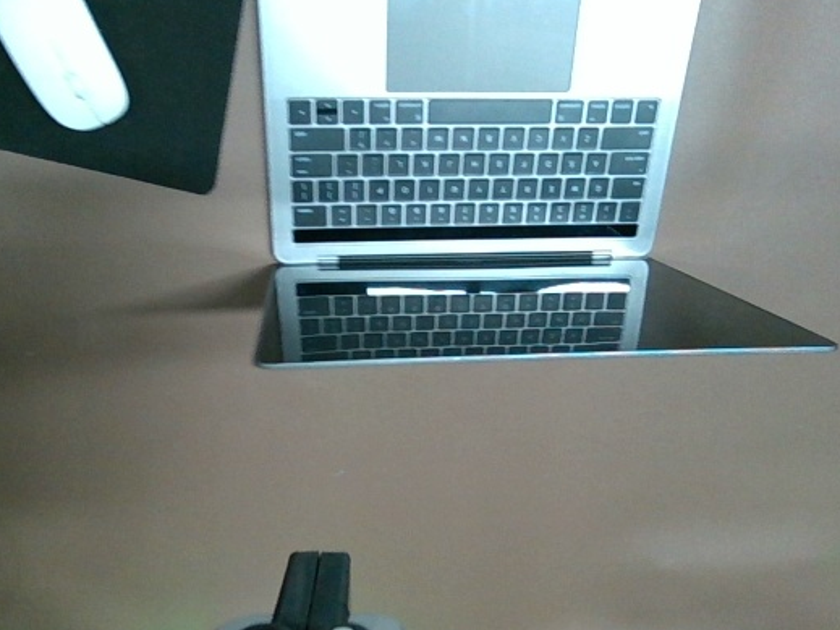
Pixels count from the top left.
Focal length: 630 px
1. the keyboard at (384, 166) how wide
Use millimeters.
91 millimeters
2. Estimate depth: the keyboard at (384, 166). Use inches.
18.2 inches
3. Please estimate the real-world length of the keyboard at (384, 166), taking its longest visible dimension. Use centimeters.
27.3 centimeters
